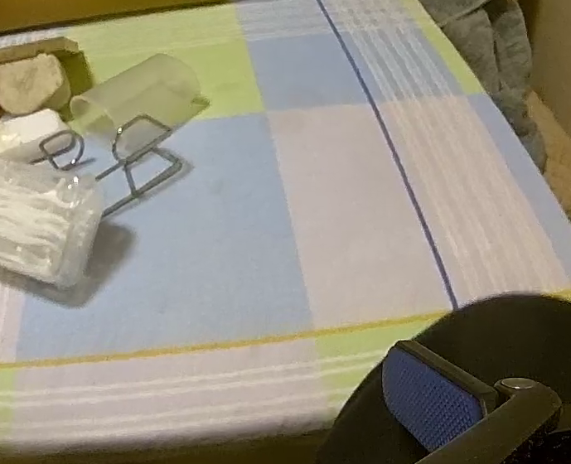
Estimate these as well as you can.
Give me the depth of the grey cloth.
Answer:
approx. 0.891 m
Locate a frosted plastic cup and estimate the distance from the camera (m).
Answer:
(142, 94), 0.384 m
Give me the depth of the wood slice.
Answer:
approx. 0.383 m
What's farther from the viewpoint: the point at (305, 33) or the point at (434, 164)?
Answer:
the point at (305, 33)
How far is the point at (126, 198) from the point at (220, 240)?
Answer:
approx. 0.065 m
